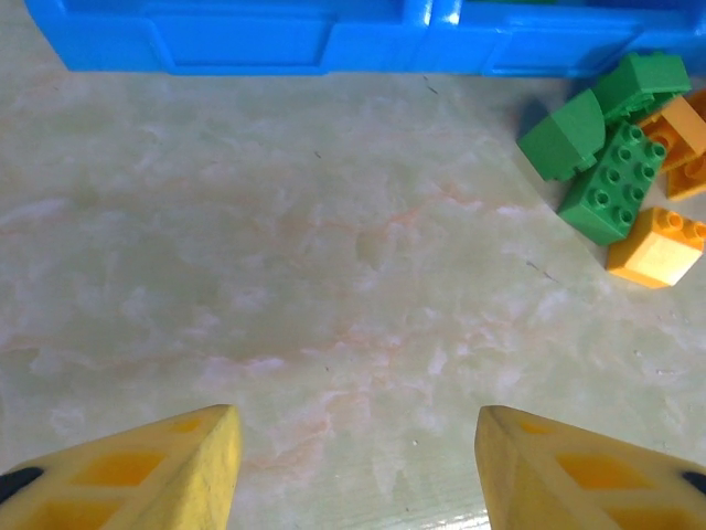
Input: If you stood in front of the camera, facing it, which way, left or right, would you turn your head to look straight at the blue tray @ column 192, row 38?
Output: right
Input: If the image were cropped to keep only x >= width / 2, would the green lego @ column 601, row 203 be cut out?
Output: no
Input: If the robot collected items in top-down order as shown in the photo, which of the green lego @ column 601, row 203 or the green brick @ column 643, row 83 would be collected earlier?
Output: the green brick
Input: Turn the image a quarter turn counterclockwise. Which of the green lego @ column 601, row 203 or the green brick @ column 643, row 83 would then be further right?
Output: the green lego
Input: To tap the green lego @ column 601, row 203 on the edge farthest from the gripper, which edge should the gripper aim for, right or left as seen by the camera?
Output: right
